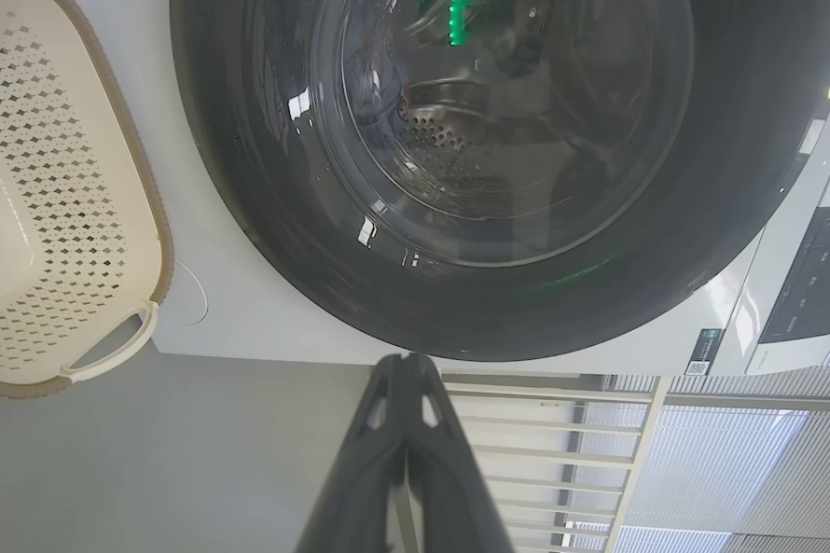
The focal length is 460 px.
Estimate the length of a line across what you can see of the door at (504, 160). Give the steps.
True size ≈ 44.1 cm
Endpoints: (203, 160), (793, 160)
Size in pixels = 793 - 203 = 590 px
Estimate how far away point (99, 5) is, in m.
0.358
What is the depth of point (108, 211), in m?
0.437
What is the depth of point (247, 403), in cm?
86.0
